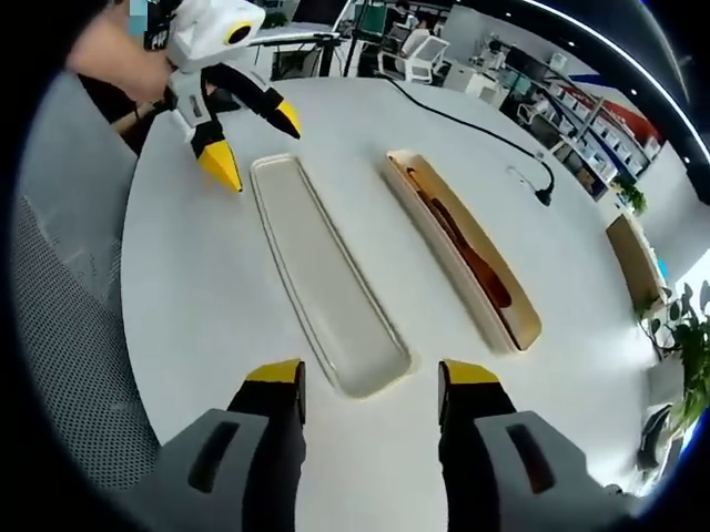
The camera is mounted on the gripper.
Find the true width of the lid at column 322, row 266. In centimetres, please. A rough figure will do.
6 cm
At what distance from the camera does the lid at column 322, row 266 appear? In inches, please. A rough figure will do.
7 in
